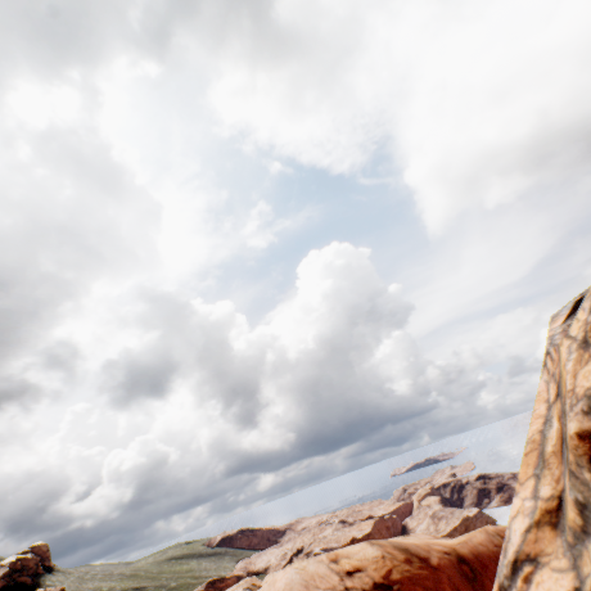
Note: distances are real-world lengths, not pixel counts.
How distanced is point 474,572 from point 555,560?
885 centimetres

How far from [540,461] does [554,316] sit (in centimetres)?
473

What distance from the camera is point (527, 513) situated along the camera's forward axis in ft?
23.9

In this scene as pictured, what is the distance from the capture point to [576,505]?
236 inches

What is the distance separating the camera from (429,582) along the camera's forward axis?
1188 cm

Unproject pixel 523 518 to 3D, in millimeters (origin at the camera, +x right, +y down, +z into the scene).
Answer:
(4117, 4099, 7319)

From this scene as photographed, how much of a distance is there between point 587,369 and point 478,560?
10.8 meters

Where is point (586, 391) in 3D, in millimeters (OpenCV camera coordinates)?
(4339, 1487, 6254)

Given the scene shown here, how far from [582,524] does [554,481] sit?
1.20 meters

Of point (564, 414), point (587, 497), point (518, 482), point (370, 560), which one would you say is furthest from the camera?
point (370, 560)

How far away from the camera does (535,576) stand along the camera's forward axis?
641 centimetres

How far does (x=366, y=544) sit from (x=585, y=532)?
9.37 meters

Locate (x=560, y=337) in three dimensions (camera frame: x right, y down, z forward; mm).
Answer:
(5967, 1027, 9523)

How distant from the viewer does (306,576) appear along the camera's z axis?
1272 cm

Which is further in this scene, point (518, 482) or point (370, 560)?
point (370, 560)

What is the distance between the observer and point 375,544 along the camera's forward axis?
1340 cm

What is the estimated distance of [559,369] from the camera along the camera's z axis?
7643 millimetres

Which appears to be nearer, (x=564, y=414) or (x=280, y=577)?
(x=564, y=414)

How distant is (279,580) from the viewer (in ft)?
42.3

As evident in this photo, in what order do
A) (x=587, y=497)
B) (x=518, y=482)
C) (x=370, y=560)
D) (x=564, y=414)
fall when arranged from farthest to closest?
(x=370, y=560) → (x=518, y=482) → (x=564, y=414) → (x=587, y=497)

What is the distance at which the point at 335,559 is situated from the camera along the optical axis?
13127 mm

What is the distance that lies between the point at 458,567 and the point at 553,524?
838cm

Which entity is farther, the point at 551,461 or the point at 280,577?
the point at 280,577
